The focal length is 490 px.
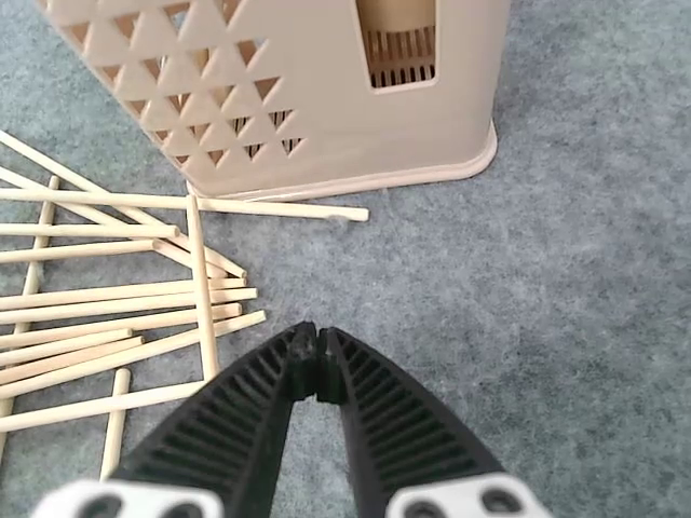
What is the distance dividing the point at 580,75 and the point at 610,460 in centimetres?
16.9

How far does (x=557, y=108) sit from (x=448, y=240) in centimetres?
8.3

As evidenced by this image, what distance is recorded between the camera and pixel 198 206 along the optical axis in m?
0.222

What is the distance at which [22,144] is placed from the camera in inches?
10.58

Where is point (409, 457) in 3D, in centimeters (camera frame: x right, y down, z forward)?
(0.9, 3.4, 8.5)

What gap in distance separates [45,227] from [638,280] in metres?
0.256

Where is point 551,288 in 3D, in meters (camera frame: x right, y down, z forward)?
(0.074, 0.011, 0.186)

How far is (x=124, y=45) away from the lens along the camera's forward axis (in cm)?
14.8

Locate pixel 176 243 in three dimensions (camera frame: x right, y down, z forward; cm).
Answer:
(-7.9, -0.7, 21.5)

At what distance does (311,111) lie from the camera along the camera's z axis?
177 millimetres

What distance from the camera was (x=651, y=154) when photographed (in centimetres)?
20.4

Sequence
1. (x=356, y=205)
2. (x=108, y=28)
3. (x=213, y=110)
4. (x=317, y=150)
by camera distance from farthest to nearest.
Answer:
(x=356, y=205) → (x=317, y=150) → (x=213, y=110) → (x=108, y=28)

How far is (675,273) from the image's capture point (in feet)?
0.592

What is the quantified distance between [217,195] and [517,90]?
149mm

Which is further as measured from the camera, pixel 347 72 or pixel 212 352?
pixel 212 352

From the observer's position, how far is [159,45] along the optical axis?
149 millimetres

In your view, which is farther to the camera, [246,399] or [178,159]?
[178,159]

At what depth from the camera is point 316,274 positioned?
0.673ft

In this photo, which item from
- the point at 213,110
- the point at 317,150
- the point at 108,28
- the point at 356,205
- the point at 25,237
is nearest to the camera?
the point at 108,28

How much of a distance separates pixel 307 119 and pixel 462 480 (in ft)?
0.458

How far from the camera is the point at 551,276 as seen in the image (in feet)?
0.616

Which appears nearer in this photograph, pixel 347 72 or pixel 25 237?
pixel 347 72
